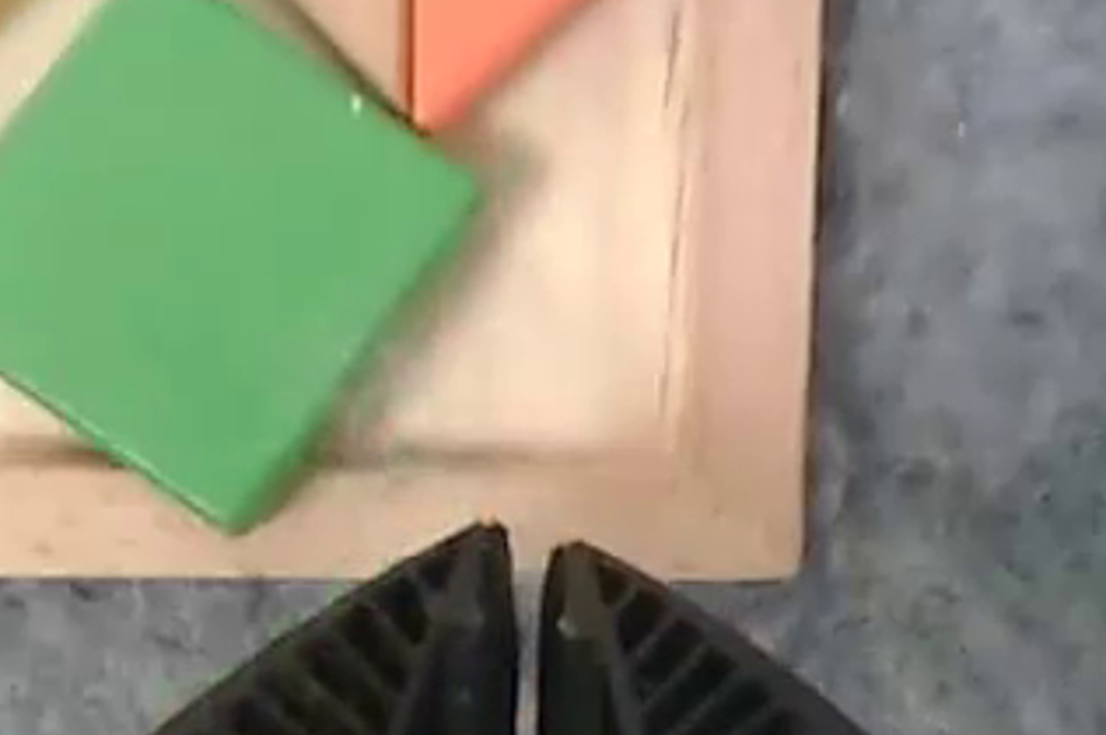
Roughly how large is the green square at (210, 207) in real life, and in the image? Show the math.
Real size: about 3.7 cm
Endpoints: (64, 417), (314, 58)
Size in pixels = sqrt((314 - 64)^2 + (417 - 58)^2) = 437 px
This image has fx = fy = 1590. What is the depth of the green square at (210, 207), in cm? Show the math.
Depth = focal length * real size / size in pixels = 1590 * 3.7 / 437 = 13.5 cm
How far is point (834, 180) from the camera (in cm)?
14.7
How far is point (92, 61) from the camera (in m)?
0.135
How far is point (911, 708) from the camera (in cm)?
15.1
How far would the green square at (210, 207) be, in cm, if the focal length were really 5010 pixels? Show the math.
Depth = focal length * real size / size in pixels = 5010 * 3.7 / 437 = 42.4 cm
